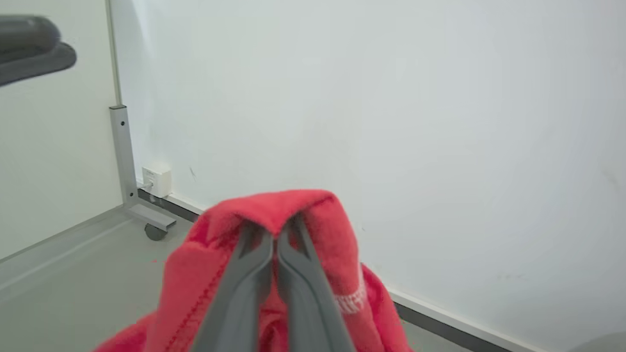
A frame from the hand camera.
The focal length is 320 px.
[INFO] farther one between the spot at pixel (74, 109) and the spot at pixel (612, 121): the spot at pixel (74, 109)
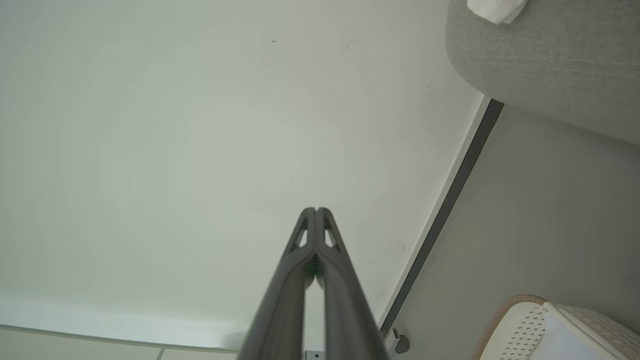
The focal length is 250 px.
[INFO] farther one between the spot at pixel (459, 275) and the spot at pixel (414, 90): the spot at pixel (459, 275)
